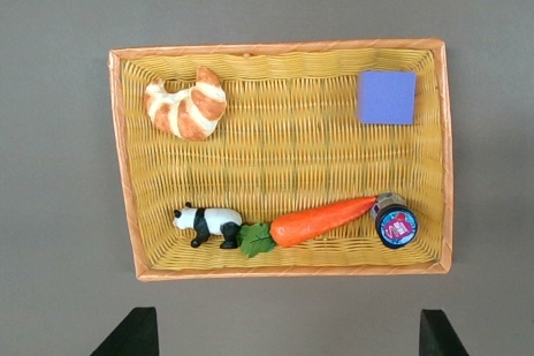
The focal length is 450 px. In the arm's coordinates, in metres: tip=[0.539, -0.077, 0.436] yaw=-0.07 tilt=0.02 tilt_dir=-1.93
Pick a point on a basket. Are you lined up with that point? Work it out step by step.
Basket: pixel (288, 148)
Going straight down, the gripper lands at: (311, 179)
Offset right in the picture: about -0.029 m
Offset up in the picture: about 0.042 m
Picture right, in the arm's axes = (cos(yaw), sin(yaw)) = (cos(-0.07), sin(-0.07)) = (0.998, -0.070)
Picture up, in the arm's axes = (-sin(yaw), cos(yaw)) = (0.070, 0.998)
Move = offset right * picture right + offset up * picture up = -0.029 * (0.998, -0.070) + 0.042 * (0.070, 0.998) = (-0.026, 0.044) m
Goal = tip + move = (0.539, -0.077) + (-0.026, 0.044) = (0.513, -0.033) m
Length of the move = sqrt((-0.026)^2 + 0.044^2) = 0.051 m
Lined up (within 0.02 m)? 0.051 >= 0.02, so no
